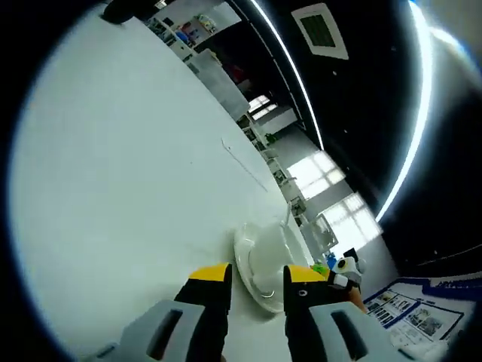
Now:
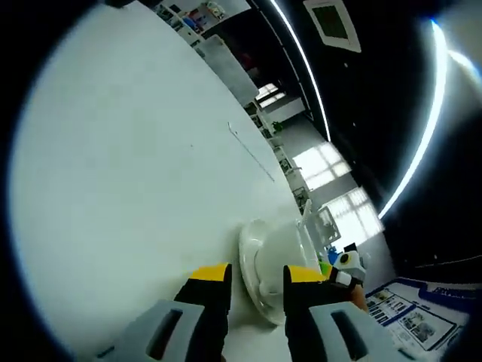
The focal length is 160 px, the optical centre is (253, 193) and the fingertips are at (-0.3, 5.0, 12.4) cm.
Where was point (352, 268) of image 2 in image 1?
[348, 272]
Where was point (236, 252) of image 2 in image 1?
[232, 252]
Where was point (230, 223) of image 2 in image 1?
[224, 227]
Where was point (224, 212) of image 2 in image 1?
[220, 217]
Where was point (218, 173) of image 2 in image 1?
[215, 185]
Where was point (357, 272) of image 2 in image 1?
[353, 275]
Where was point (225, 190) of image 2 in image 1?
[221, 199]
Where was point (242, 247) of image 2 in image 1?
[236, 248]
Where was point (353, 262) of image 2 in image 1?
[350, 267]
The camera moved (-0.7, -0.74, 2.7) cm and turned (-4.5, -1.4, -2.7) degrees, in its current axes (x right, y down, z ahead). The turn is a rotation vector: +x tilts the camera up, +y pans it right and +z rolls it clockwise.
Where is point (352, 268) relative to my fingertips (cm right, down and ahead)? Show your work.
Same point in image 1: (348, 272)
Lens distortion: too large to triangulate
Depth ≈ 24.3 cm
Right of the camera ≈ 19.3 cm
Down from the camera ≈ 14.7 cm
From the fingertips = (right, down, depth) − fingertips = (19.3, 14.7, 24.3) − (-0.3, 5.0, 12.4) = (19.6, 9.7, 11.9) cm
Is that point where the fingertips would close? no
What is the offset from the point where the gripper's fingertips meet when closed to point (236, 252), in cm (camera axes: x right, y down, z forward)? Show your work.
Same point in image 1: (232, 252)
Lens distortion: small
Without the rotation = (232, 252) rotated by (4.5, 1.4, 2.7) degrees = (234, 237)
Disparity in y = 237 − 252 = -15 px
Pixels from centre = 237 − 193 = 44 px
Depth = (focal length × move down − pixels from centre × move ahead) / disparity = (160 × (-0.74) − 44 × 2.7) / (-15) = (-118.4 − 118.8) / (-15) = -237.2 / (-15) = 15.8 cm
Right of the camera ≈ -1.8 cm
Down from the camera ≈ 6.1 cm
From the fingertips = (right, down, depth) − fingertips = (-1.8, 6.1, 15.8) − (-0.3, 5.0, 12.4) = (-1.5, 1.1, 3.4) cm
Is that point where the fingertips would close? no
